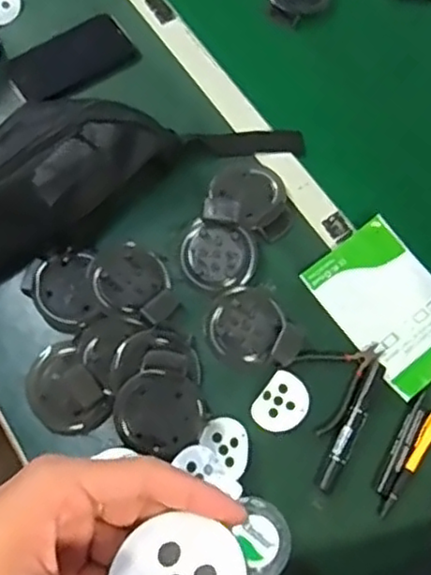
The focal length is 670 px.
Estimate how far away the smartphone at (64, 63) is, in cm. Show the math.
Opposite edges: (15, 88), (125, 33)
Physical size across the line of sight ≈ 15.7 cm
Size in the image = √((125 - 15)² + (88 - 33)²) = 123 px
Distance from the camera = focal length · physical size / size in the image = 670 · 15.7 / 123 = 85.5 cm
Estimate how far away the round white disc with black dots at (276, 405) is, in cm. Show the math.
Opposite edges: (301, 380), (264, 430)
Physical size across the line of sight ≈ 6.4 cm
Size in the image = √((301 - 264)² + (430 - 380)²) = 62 px
Distance from the camera = focal length · physical size / size in the image = 670 · 6.4 / 62 = 69.2 cm
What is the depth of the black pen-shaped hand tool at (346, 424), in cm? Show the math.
Opposite edges: (378, 362), (320, 490)
Physical size across the line of sight ≈ 14.3 cm
Size in the image = √((378 - 320)² + (490 - 362)²) = 141 px
Distance from the camera = focal length · physical size / size in the image = 670 · 14.3 / 141 = 68.0 cm
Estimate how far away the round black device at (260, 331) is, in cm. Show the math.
Opposite edges: (205, 333), (301, 333)
Physical size across the line of sight ≈ 10.3 cm
Size in the image = 301 - 205 = 96 px
Distance from the camera = focal length · physical size / size in the image = 670 · 10.3 / 96 = 71.9 cm
